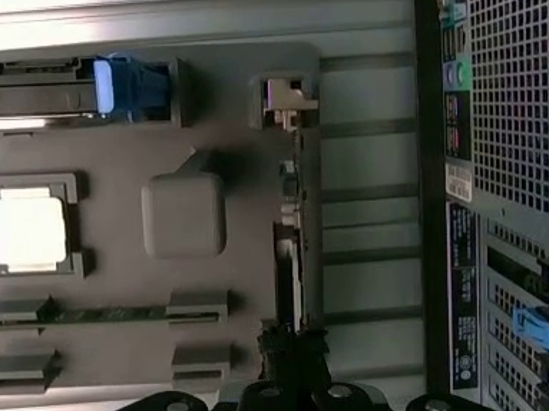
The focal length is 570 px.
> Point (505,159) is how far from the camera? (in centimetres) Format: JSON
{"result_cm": 25.6}
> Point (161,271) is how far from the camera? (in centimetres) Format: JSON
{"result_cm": 34.7}
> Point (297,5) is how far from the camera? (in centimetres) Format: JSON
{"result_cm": 32.8}
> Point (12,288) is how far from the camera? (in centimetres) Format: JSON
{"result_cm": 34.0}
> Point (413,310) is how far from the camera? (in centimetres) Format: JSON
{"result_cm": 36.5}
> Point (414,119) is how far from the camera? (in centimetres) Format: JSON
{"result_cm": 34.3}
